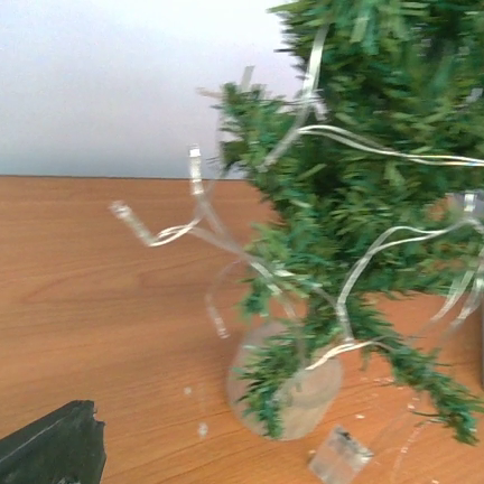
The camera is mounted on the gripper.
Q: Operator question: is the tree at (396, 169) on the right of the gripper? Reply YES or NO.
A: YES
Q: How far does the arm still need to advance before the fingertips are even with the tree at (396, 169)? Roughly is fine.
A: 142 mm
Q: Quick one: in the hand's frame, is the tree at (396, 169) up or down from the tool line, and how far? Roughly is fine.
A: Up by 27 mm
